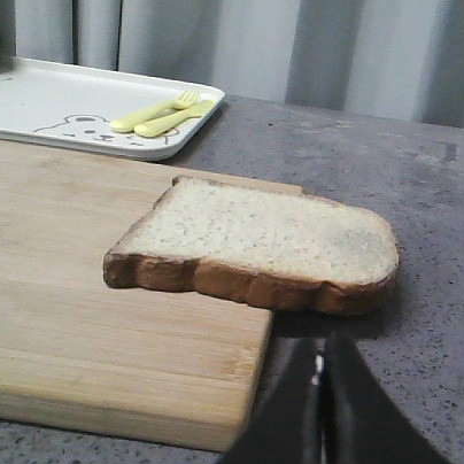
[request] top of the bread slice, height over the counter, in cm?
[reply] roughly 3.4 centimeters
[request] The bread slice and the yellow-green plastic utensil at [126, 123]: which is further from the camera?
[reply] the yellow-green plastic utensil
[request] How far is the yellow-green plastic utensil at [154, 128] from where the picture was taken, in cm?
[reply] roughly 52.2 centimeters
